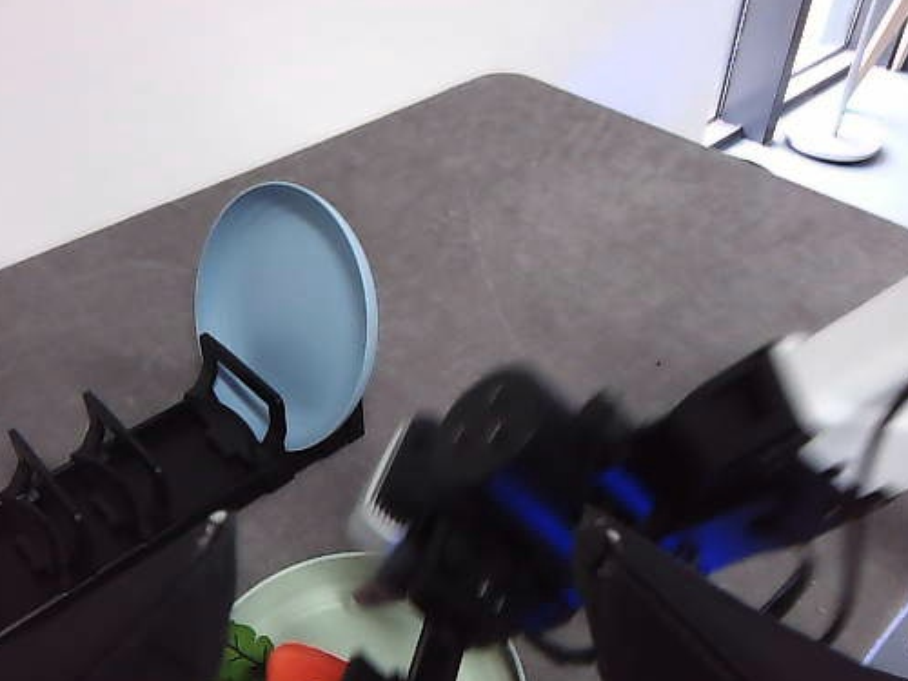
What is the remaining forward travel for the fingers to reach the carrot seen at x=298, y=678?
0.273 metres from the fingertips.
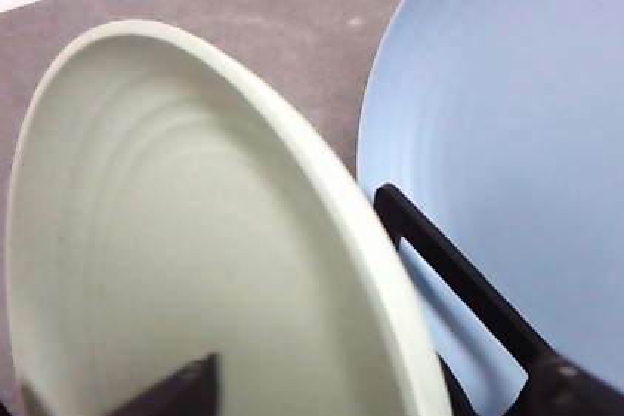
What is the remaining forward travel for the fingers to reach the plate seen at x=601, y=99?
0.127 metres from the fingertips.
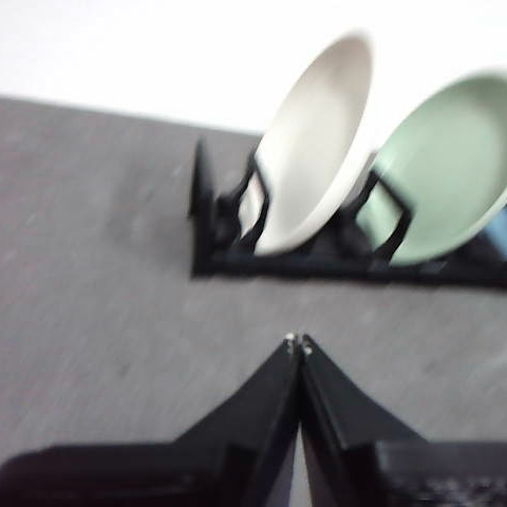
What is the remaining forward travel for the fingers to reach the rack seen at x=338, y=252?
0.334 metres from the fingertips.
